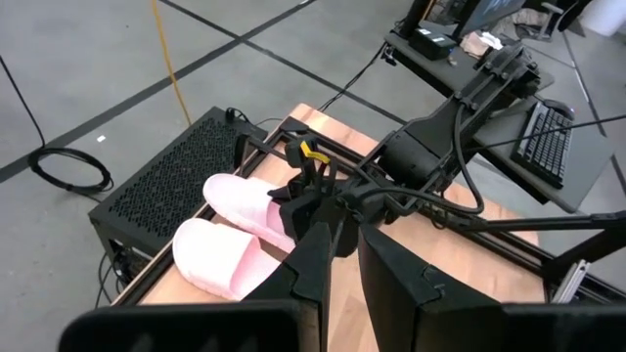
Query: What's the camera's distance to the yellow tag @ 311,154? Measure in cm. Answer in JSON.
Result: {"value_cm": 42.4}
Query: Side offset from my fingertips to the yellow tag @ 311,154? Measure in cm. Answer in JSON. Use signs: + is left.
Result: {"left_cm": 1.7}
